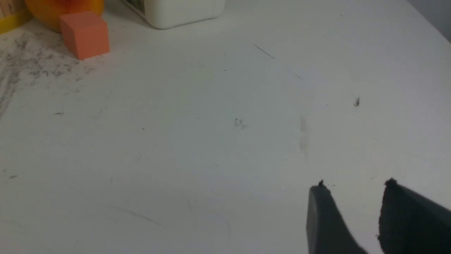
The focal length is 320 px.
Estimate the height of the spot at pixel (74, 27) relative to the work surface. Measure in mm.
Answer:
35
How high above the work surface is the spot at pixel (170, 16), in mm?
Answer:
17
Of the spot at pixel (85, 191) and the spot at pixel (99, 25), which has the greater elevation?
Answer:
spot at pixel (99, 25)
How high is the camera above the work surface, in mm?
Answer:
210
